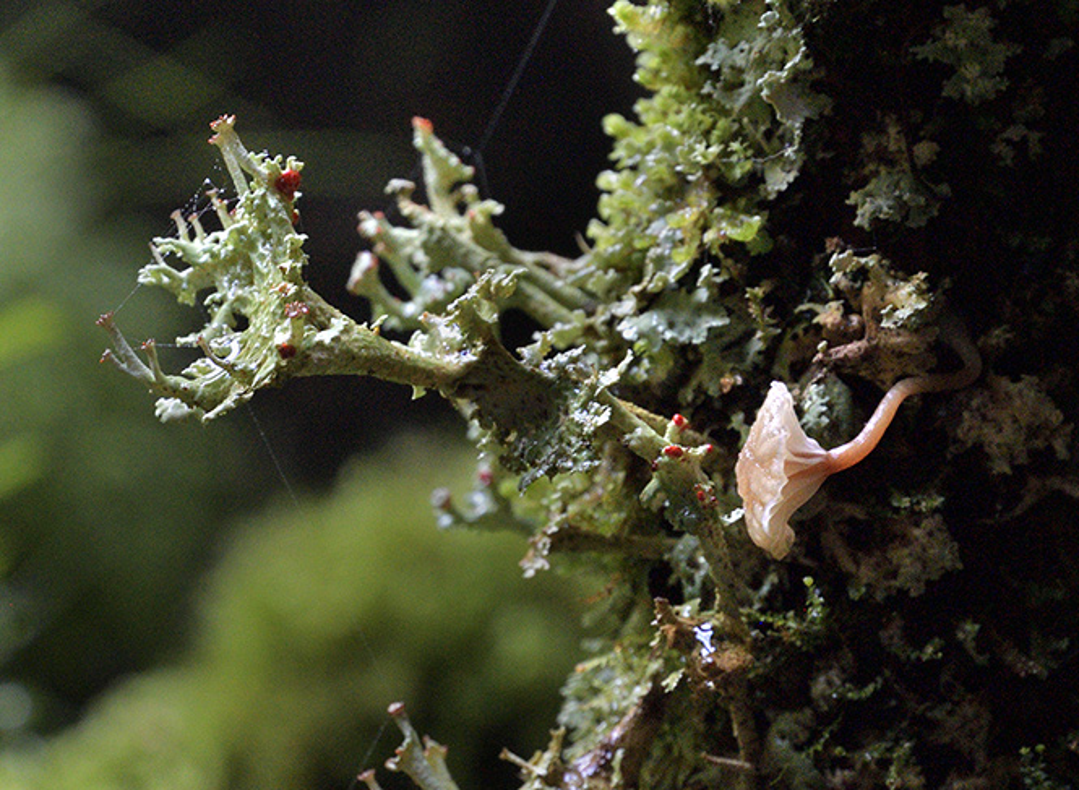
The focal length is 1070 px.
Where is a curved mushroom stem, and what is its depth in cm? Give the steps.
Position in the image: (906, 391)
Edges: (828, 471), (971, 341)
Span in the image = √((971 − 828)² + (471 − 341)²) = 193 px
True span ≈ 1.3 cm
Distance from the camera = focal length × true span ÷ span in the image = 1070 × 1.3 ÷ 193 = 7.2 cm
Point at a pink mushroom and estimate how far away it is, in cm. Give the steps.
Position in the image: (803, 461)
Edges: (742, 500), (972, 344)
Span in the image = √((972 − 742)² + (500 − 344)²) = 278 px
True span ≈ 1.7 cm
Distance from the camera = focal length × true span ÷ span in the image = 1070 × 1.7 ÷ 278 = 6.5 cm
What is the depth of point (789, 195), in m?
0.080
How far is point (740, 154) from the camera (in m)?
0.080
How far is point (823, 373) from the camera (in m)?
0.075
